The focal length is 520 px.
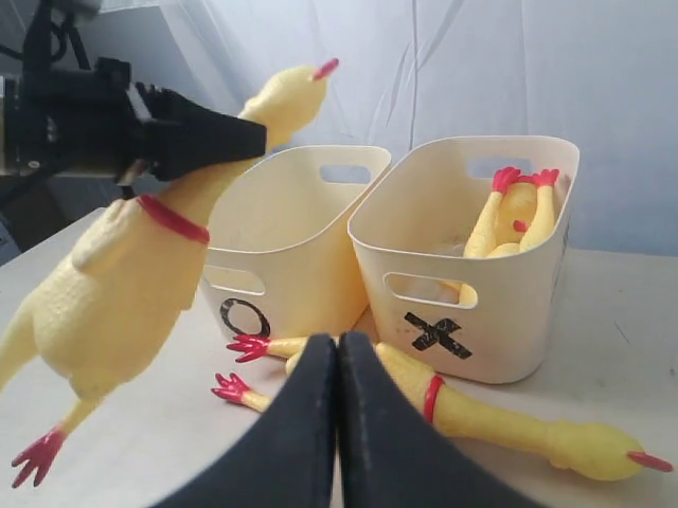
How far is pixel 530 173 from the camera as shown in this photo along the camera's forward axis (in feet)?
1.856

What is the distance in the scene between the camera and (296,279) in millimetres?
468

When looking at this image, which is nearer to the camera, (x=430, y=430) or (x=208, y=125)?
(x=430, y=430)

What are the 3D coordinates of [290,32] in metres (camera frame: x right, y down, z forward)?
(-0.069, -0.296, 0.777)

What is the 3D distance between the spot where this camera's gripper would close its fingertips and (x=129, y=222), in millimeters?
198

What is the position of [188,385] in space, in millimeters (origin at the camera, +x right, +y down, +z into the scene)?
(-153, 158, 539)

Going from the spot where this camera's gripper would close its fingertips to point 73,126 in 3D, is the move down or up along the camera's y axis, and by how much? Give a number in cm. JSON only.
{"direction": "up", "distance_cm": 8.6}

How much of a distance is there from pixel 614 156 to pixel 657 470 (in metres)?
0.406

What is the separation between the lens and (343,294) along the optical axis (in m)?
0.517

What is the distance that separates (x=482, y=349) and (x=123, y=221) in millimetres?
298

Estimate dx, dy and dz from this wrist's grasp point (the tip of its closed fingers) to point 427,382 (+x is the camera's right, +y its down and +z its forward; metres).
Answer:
(0.069, 0.083, 0.280)

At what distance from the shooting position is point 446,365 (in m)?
0.463

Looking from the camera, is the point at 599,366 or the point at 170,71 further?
the point at 170,71

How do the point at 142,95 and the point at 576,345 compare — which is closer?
the point at 142,95

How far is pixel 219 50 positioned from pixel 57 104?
654 millimetres

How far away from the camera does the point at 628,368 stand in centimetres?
44.6

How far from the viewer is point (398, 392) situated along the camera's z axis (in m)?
0.090

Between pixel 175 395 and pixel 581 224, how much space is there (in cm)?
56.1

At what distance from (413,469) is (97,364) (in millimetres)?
258

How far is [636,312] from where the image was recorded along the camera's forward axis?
19.71 inches

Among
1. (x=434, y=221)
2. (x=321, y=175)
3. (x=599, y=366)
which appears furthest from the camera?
(x=321, y=175)

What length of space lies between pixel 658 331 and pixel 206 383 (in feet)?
1.418

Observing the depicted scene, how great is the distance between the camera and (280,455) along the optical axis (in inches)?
2.78

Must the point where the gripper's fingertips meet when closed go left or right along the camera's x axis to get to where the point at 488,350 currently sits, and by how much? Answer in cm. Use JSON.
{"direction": "right", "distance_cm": 12.5}

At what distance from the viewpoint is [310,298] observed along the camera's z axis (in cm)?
48.6

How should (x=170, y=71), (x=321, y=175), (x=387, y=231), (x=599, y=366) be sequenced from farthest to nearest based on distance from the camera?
1. (x=170, y=71)
2. (x=321, y=175)
3. (x=387, y=231)
4. (x=599, y=366)

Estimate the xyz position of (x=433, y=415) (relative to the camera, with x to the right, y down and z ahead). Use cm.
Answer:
(7.1, 13.5, 38.6)
